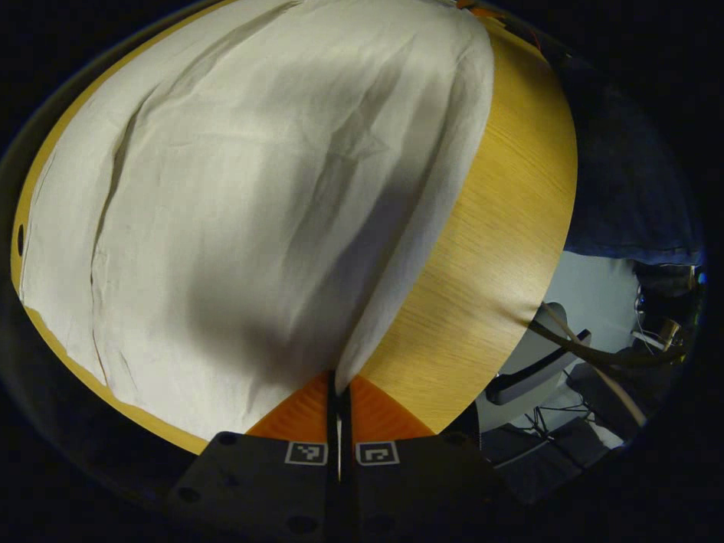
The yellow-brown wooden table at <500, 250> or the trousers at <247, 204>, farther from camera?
The yellow-brown wooden table
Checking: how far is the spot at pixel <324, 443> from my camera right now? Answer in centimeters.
Approx. 6.4 centimeters
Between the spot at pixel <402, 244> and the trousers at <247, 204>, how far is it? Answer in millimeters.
Approx. 79 millimeters
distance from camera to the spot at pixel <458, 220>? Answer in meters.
Approx. 0.119 meters
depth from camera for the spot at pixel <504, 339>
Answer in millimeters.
Approx. 139 millimeters
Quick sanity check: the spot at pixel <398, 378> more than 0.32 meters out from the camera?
No
